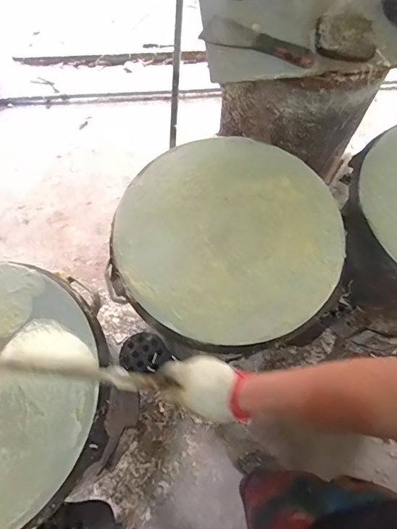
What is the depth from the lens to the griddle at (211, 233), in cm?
70.7
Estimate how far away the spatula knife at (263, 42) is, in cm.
76.8
